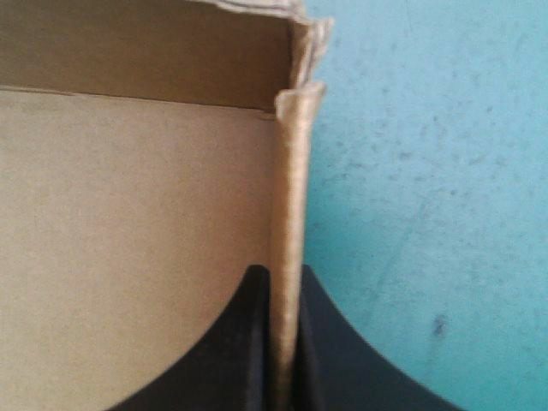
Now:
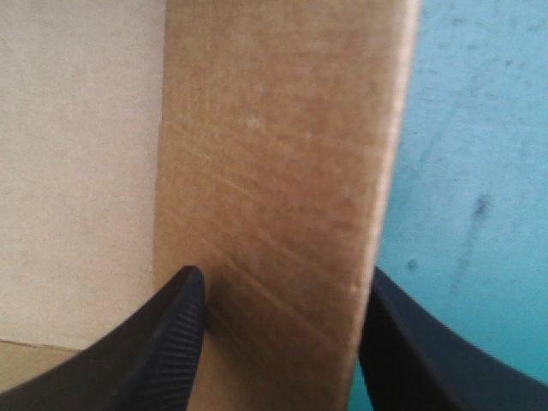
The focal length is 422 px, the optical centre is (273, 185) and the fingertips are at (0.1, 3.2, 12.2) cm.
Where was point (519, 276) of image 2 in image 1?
[480, 394]
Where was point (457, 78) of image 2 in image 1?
[407, 206]
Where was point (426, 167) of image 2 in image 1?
[385, 288]
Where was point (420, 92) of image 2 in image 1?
[374, 220]
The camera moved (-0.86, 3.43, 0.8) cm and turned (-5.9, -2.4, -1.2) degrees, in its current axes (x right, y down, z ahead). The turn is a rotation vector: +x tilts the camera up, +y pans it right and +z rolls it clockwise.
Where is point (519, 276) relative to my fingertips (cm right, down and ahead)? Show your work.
In image 1: (480, 394)
Lens distortion: small
Without the rotation = (480, 394) rotated by (5.9, 2.4, 1.2) degrees = (489, 350)
Parallax in y = 350 − 276 = 74 px
Pixels from centre = 350 − 185 = 165 px
Depth = (focal length × move down − pixels from centre × move ahead) / parallax = (422 × 3.43 − 165 × 0.8) / 74 = (1447.46 − 132) / 74 = 1315.46 / 74 = 17.8 cm
Right of the camera ≈ 10.2 cm
Down from the camera ≈ 3.8 cm
From the fingertips = (right, down, depth) − fingertips = (10.2, 3.8, 17.8) − (0.1, 3.2, 12.2) = (10.1, 0.6, 5.6) cm
Between the fingers? no
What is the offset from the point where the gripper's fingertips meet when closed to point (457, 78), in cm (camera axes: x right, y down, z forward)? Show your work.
In image 1: (407, 206)
Lens distortion: small
Without the rotation = (407, 206) rotated by (5.9, 2.4, 1.2) degrees = (427, 166)
Parallax in y = 166 − 78 = 88 px
Pixels from centre = 166 − 185 = -19 px
Depth = (focal length × move down − pixels from centre × move ahead) / parallax = (422 × 3.43 − (-19) × 0.8) / 88 = (1447.46 − (-15.2)) / 88 = 1462.66 / 88 = 16.6 cm
Right of the camera = (x − centre x) × depth / focal length = (457 − 273) × 16.6 / 422 = 7.2 cm
Down from the camera = (y − centre y) × depth / focal length = (78 − 185) × 16.6 / 422 = -4.2 cm
From the fingertips = (right, down, depth) − fingertips = (7.2, -4.2, 16.6) − (0.1, 3.2, 12.2) = (7.1, -7.4, 4.4) cm
Between the fingers? no
